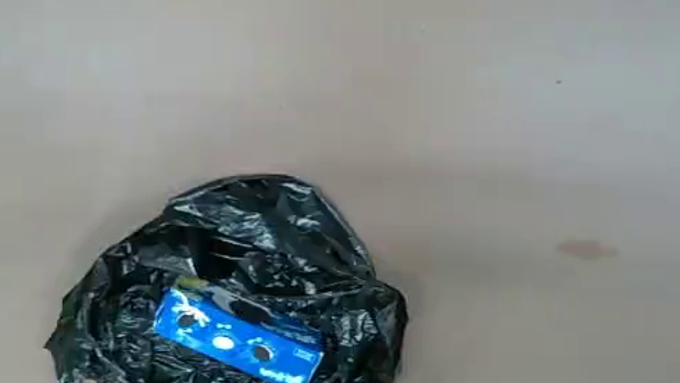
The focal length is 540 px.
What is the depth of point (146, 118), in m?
0.574
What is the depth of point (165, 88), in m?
0.568
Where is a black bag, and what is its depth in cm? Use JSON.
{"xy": [262, 237], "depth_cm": 50.5}
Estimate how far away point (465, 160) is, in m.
0.592
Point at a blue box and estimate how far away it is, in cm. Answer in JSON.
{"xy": [192, 318], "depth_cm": 55.9}
